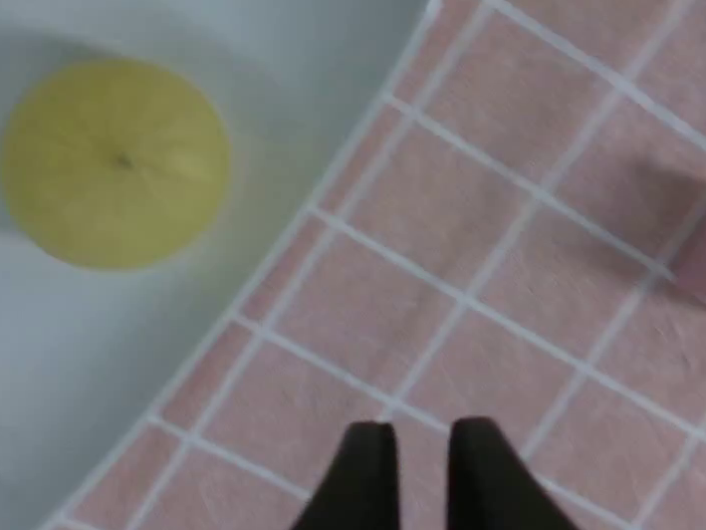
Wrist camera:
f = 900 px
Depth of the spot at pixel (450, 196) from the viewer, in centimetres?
27.4 cm
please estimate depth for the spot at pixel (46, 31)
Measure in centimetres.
24.6 cm
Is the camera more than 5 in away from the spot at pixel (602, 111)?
yep
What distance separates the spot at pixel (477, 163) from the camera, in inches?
10.7 in
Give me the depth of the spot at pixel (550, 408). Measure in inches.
11.6 in
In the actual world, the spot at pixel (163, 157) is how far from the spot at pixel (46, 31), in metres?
0.058 m
